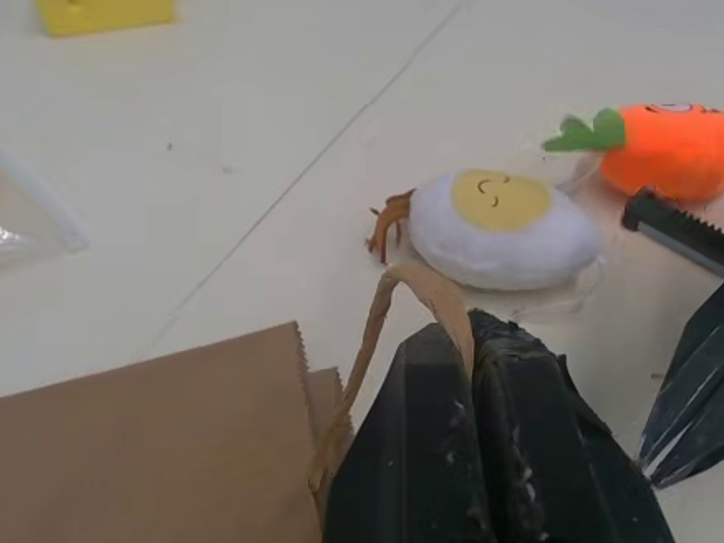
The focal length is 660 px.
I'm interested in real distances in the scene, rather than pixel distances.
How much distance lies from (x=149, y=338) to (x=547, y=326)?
0.194 m

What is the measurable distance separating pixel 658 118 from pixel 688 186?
4.1cm

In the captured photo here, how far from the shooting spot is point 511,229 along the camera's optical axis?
1.027ft

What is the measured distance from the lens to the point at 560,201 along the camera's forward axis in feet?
1.054

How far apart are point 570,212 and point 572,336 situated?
6.1cm

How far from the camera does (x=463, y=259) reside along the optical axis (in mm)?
322

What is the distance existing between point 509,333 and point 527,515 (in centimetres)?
3.0

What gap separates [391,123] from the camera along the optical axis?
456 millimetres

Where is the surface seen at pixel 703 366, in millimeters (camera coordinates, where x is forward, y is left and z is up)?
(137, -75, -21)

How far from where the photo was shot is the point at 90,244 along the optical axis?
380 mm

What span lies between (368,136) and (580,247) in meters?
0.186

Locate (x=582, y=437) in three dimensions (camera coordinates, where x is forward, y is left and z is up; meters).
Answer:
(0.064, -0.022, -0.017)

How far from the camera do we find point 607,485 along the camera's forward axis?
60mm

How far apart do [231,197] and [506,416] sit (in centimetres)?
35.8

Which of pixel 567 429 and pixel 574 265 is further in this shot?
pixel 574 265

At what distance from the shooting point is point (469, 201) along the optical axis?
1.055 ft

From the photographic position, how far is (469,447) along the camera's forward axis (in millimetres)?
62

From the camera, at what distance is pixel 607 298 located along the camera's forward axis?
32.3 cm

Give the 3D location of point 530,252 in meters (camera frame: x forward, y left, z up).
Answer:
(0.309, -0.081, 0.009)

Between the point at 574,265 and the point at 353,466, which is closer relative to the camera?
the point at 353,466
